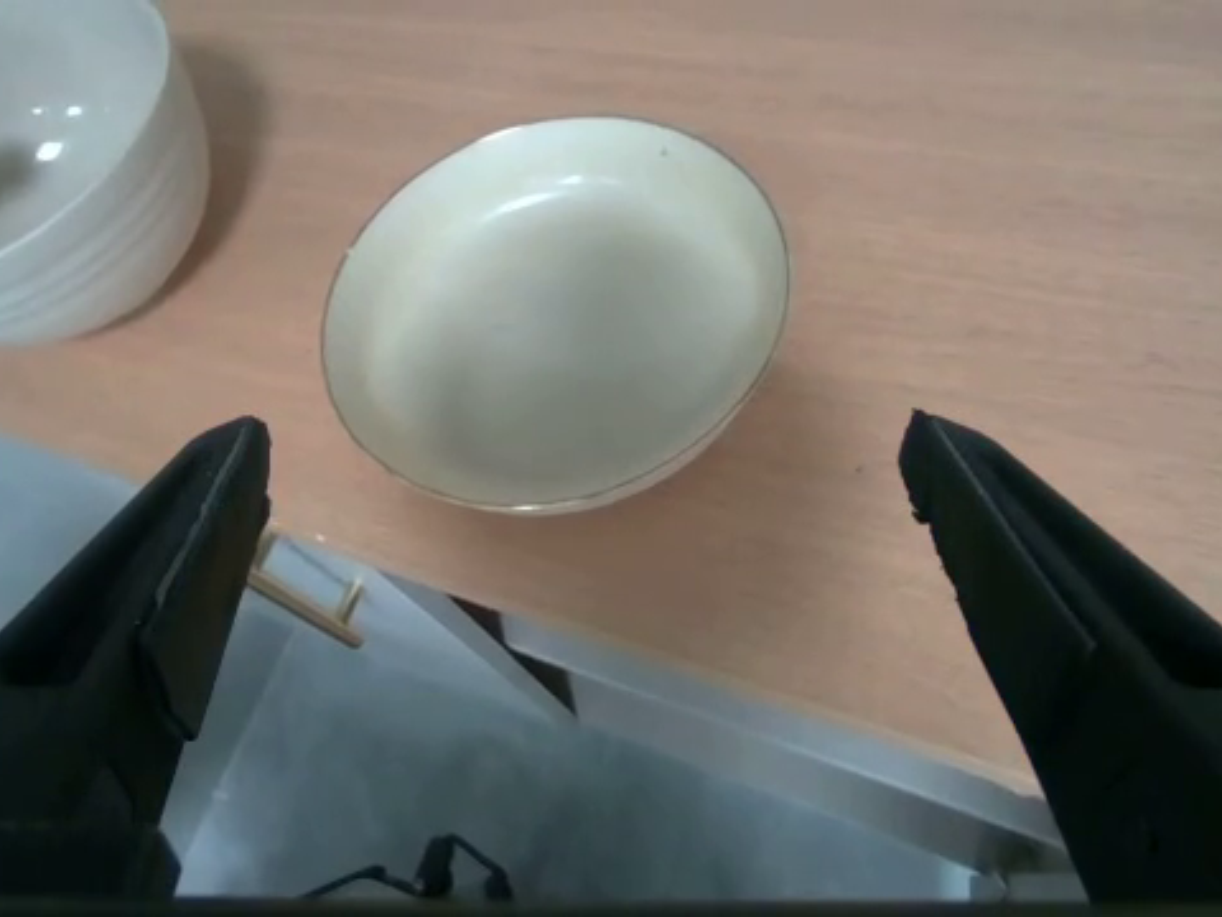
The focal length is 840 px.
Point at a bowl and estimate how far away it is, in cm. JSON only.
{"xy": [558, 309], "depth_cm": 27.4}
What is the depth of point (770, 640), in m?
0.207
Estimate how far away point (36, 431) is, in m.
0.302
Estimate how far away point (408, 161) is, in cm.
33.1
